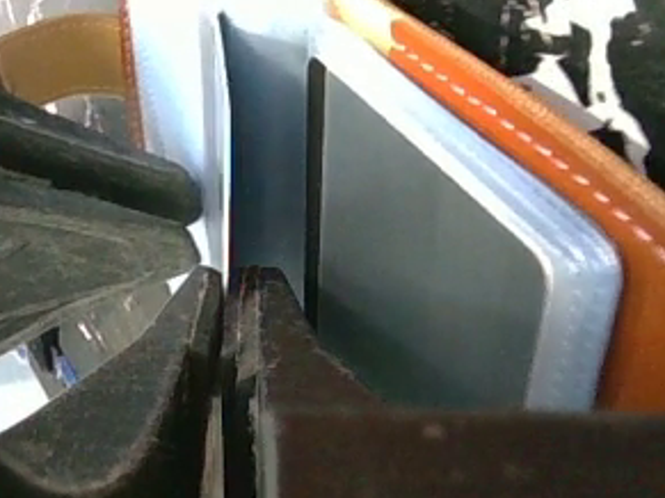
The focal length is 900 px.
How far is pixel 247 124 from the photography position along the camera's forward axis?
5.74 inches

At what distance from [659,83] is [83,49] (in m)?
0.142

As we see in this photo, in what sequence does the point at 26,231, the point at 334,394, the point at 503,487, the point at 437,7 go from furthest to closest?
1. the point at 26,231
2. the point at 437,7
3. the point at 334,394
4. the point at 503,487

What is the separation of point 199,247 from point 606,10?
0.356 ft

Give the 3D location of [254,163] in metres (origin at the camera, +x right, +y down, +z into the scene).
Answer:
(-0.013, -0.014, 0.148)

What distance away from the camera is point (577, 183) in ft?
0.298

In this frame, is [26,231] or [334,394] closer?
[334,394]

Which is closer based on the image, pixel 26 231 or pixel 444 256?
pixel 444 256

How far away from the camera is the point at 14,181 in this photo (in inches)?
6.19

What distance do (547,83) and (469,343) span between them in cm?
3.2

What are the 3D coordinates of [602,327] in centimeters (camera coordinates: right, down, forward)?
(2.6, 0.8, 9.0)

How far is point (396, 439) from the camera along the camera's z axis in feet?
0.112

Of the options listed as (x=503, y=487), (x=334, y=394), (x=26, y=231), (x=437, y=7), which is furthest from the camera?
(x=26, y=231)

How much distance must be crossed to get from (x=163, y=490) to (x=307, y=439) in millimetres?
39

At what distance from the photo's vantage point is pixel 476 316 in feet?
0.339

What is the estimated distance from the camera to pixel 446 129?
10.3cm

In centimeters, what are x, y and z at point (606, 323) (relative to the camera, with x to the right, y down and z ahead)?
(2.7, 0.7, 9.0)

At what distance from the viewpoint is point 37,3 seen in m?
0.262

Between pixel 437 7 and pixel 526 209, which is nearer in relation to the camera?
pixel 526 209

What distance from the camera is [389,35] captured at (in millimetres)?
113

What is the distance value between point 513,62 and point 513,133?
0.016 meters

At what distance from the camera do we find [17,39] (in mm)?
190
